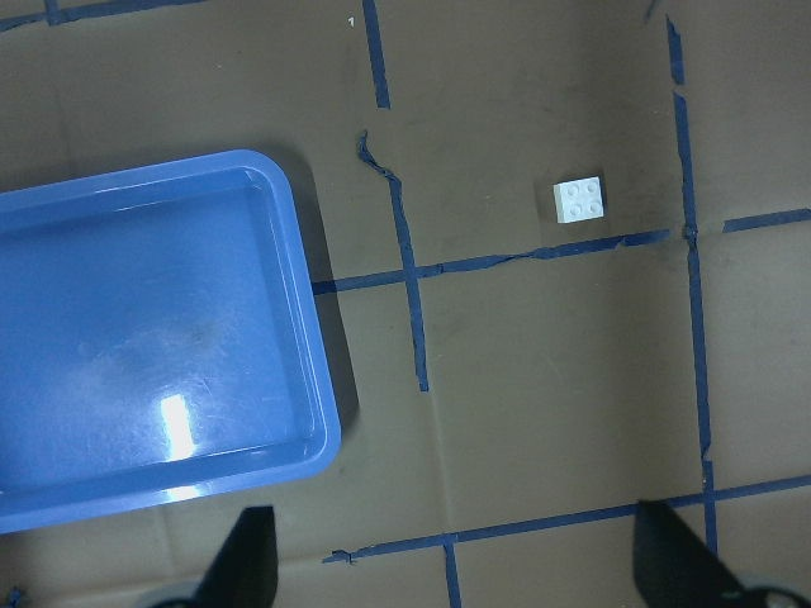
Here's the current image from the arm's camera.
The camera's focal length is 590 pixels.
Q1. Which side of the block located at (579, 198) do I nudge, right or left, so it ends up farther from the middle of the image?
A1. left

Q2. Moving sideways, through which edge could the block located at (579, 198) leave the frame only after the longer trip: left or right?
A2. left

